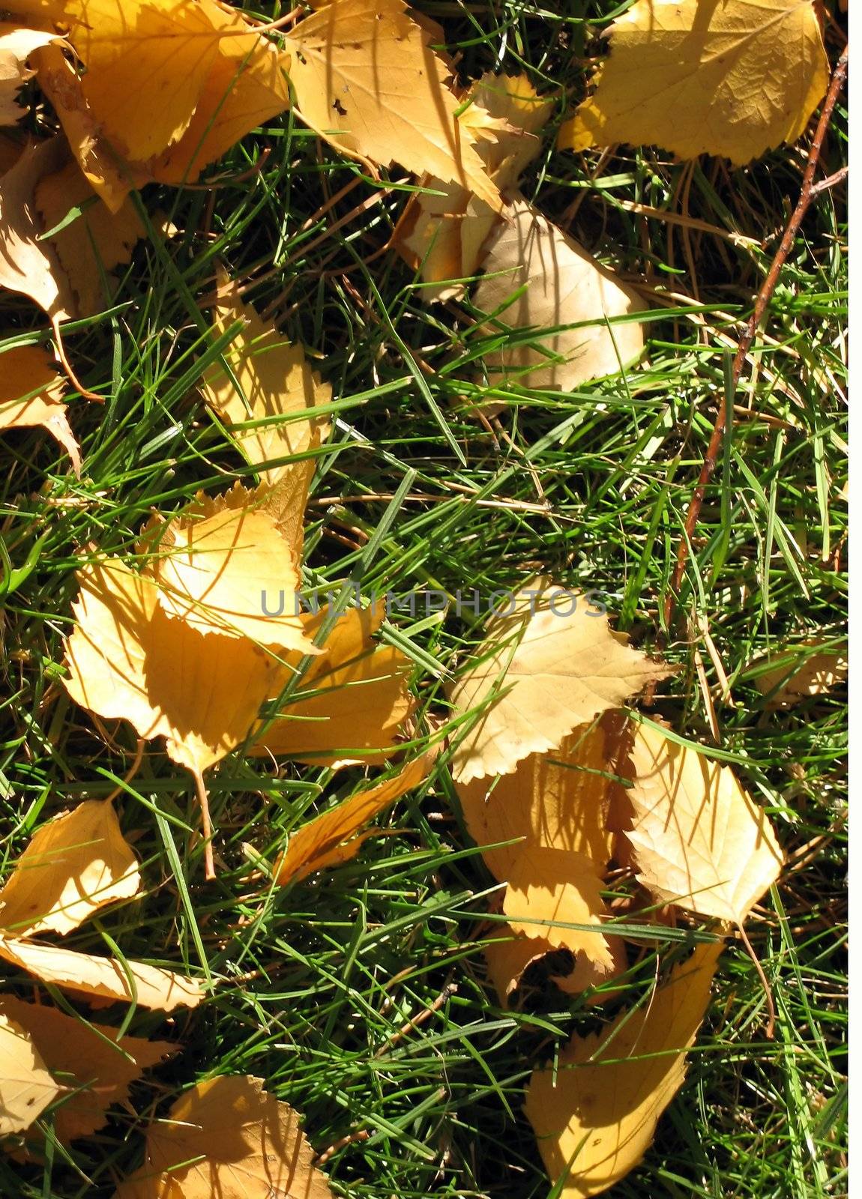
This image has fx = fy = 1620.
[INFO] the yellow leaf at x=456, y=209 to the dry brown twig at x=755, y=319 straight line: 6.9 cm
[INFO] depth at the spot at x=524, y=535: 35.7 cm
[INFO] the curled dry leaf at x=554, y=850 z-depth: 34.1 cm
[INFO] the spot at x=529, y=564 → the curled dry leaf at x=554, y=850 length: 6.3 cm
[INFO] the spot at x=524, y=535 distance from the spot at x=396, y=572: 3.0 cm
[INFO] viewer distance to the yellow leaf at x=456, y=209: 34.8 cm
[INFO] the spot at x=396, y=572 z distance from camera: 34.9 cm
